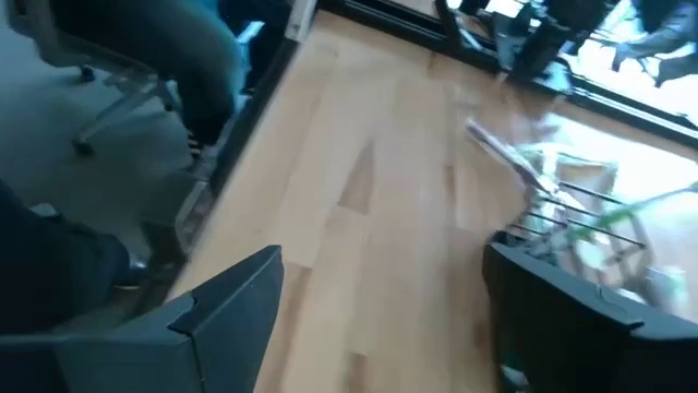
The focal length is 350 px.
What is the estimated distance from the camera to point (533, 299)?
8.1 centimetres

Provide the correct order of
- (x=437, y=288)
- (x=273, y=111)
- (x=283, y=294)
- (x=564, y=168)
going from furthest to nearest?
(x=564, y=168) → (x=273, y=111) → (x=437, y=288) → (x=283, y=294)

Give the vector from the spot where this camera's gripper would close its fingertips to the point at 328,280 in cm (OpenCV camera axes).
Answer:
(-3.3, 5.0, 17.7)

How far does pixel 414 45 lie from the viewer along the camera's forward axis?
0.546 meters

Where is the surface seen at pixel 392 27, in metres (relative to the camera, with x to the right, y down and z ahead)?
(0.055, -0.258, 0.538)

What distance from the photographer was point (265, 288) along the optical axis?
0.088m

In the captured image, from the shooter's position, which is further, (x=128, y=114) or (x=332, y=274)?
(x=128, y=114)

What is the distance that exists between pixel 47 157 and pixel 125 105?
0.980ft

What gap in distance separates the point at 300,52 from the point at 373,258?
0.960 ft

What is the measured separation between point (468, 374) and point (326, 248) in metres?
0.151

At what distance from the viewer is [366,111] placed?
423 millimetres

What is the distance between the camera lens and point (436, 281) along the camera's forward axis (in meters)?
0.315

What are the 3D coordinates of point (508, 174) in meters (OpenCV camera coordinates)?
(0.188, -0.027, 0.433)

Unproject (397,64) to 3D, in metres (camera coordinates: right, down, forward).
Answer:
(0.059, -0.186, 0.500)

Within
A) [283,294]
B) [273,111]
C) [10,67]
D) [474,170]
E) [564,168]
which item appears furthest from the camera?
[10,67]

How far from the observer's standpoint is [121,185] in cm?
114.8

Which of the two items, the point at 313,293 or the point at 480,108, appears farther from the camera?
the point at 480,108

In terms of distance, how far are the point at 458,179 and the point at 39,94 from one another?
5.135 ft

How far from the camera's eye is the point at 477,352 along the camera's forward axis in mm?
287

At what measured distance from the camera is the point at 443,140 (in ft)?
1.425

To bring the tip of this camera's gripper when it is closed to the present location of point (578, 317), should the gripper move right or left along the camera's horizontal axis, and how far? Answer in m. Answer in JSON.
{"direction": "right", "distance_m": 0.032}

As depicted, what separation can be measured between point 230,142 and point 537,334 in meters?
0.316

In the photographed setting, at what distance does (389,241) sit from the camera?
0.326 m

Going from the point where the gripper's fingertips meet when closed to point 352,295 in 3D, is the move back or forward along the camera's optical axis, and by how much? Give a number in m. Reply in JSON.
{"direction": "forward", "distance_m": 0.176}

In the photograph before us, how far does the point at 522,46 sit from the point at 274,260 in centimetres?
62.5

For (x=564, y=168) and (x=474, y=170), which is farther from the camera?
(x=564, y=168)

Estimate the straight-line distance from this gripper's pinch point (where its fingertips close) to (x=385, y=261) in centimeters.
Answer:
20.7
